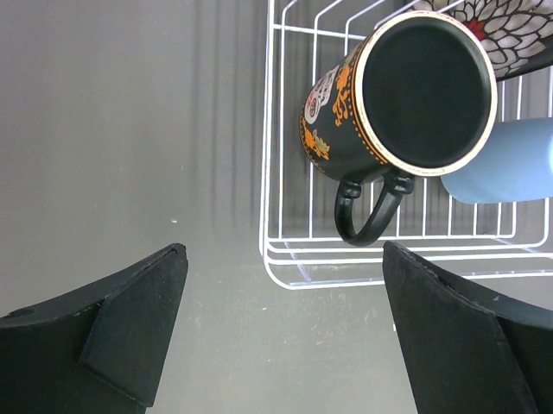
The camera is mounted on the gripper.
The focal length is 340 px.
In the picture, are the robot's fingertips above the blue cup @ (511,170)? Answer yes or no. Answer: No.
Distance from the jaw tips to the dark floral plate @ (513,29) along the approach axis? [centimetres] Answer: 19cm from the fingertips.
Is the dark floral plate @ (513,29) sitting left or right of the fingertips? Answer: Hmm, right.
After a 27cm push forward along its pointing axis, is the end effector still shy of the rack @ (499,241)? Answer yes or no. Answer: no
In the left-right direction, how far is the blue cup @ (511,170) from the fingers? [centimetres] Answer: Roughly 18cm to the right for the blue cup @ (511,170).
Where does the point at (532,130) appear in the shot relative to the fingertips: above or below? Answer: In the shot, the point at (532,130) is above the fingertips.
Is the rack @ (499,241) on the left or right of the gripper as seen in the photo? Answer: From what I can see, right.
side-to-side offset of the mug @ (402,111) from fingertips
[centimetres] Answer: Around 7cm to the right.
